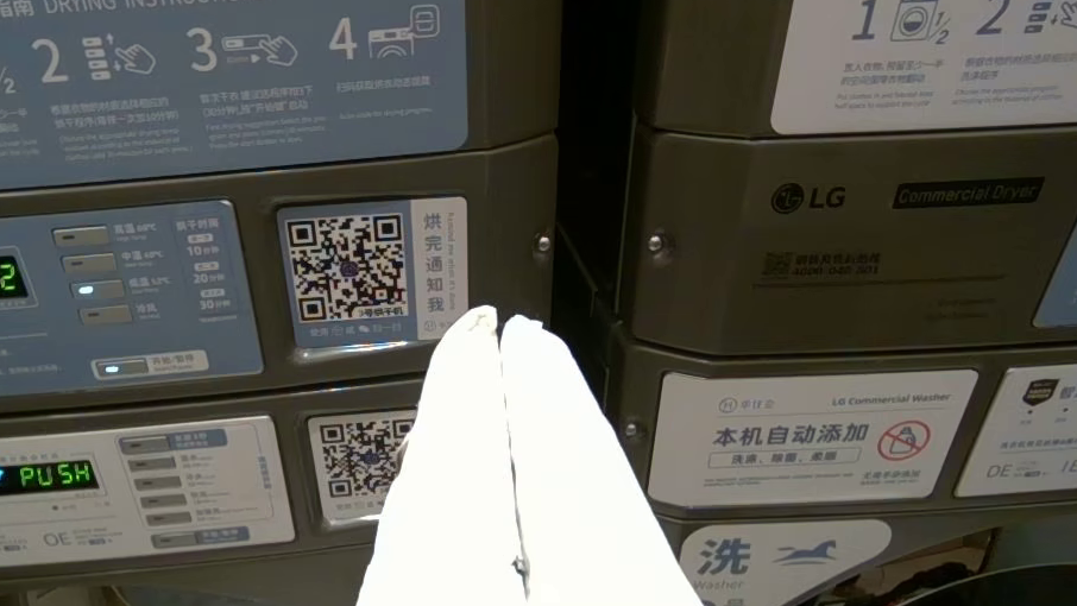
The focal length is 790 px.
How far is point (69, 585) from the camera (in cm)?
54.4
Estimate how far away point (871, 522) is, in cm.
55.4
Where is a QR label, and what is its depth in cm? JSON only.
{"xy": [356, 439], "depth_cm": 49.5}
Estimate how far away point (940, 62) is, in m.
0.377
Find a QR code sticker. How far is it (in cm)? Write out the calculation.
Location: (350, 245)
Endpoints: (291, 272), (405, 263)
Size in pixels = √((405 − 291)² + (272 − 263)²) = 114 px
True size ≈ 6.1 cm
Depth = focal length × true size ÷ size in pixels = 790 × 6.1 ÷ 114 = 42.3 cm
